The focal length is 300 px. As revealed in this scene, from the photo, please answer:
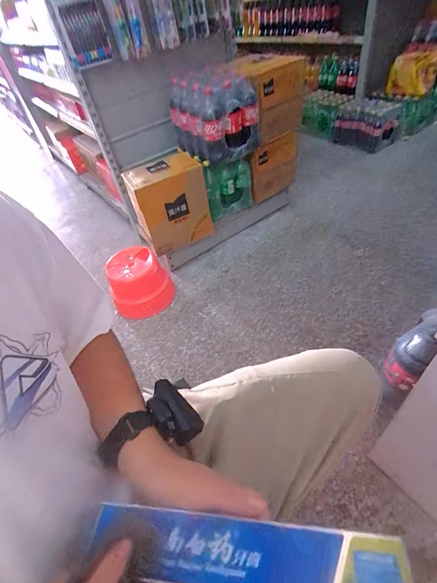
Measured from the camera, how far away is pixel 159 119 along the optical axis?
1.27 meters

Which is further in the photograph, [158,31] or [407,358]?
[158,31]

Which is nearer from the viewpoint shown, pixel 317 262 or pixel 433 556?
pixel 433 556

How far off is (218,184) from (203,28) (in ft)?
1.70

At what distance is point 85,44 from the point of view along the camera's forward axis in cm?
97.2

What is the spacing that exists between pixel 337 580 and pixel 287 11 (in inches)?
75.10

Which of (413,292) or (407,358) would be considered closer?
(407,358)

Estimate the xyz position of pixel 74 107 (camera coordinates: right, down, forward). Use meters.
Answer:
(-0.740, -0.946, 1.560)

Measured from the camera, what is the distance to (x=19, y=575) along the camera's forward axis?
8.42 inches

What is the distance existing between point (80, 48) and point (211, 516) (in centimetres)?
127.9

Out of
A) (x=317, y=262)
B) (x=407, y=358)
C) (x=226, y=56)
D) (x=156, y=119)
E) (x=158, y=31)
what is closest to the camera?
(x=407, y=358)

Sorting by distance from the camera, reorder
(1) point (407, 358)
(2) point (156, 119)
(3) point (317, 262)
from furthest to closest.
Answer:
(3) point (317, 262), (2) point (156, 119), (1) point (407, 358)

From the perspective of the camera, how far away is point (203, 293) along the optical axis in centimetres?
138.8

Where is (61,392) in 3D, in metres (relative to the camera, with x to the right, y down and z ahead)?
(-0.138, 0.089, 0.266)

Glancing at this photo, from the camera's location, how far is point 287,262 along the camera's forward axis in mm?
1458

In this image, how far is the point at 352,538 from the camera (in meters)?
0.22

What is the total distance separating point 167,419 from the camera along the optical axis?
0.32 m

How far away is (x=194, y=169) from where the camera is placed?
120.7 cm

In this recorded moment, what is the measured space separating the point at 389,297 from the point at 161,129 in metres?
1.20

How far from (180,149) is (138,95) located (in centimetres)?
27.5

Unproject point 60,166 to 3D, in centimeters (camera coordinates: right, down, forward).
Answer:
(-109.7, -87.0, 211.5)

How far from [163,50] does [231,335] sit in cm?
105.5

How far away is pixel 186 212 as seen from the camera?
1.23m
